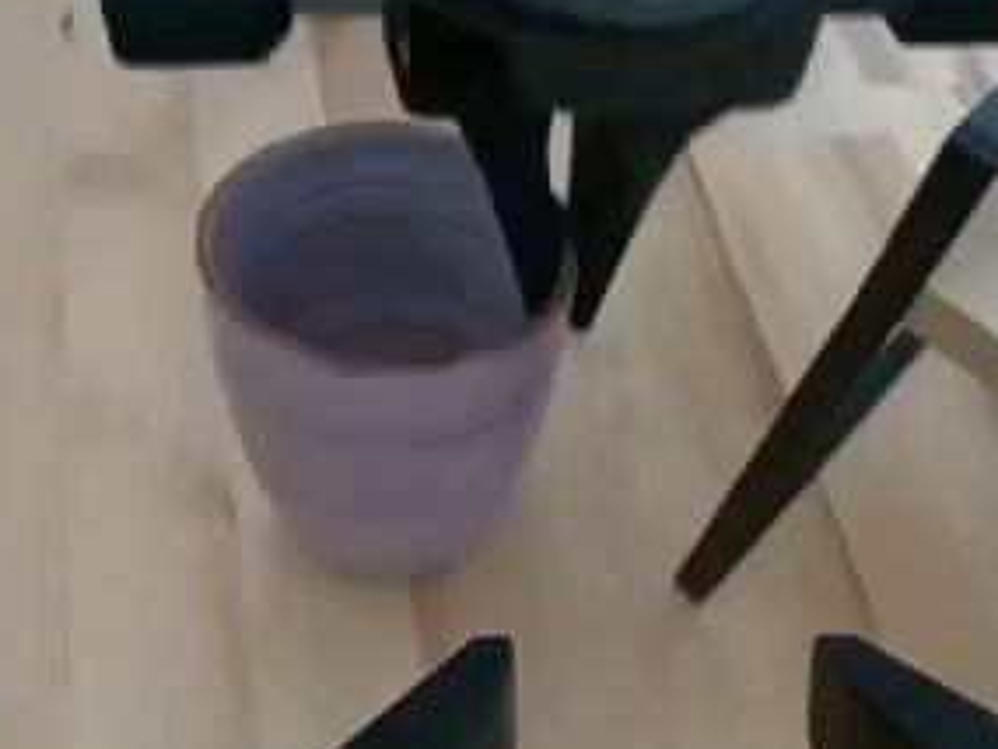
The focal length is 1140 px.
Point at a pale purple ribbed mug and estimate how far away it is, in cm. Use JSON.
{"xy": [386, 460], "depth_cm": 27.5}
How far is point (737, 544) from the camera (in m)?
0.311
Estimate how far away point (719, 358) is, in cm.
39.6
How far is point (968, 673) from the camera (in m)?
0.348
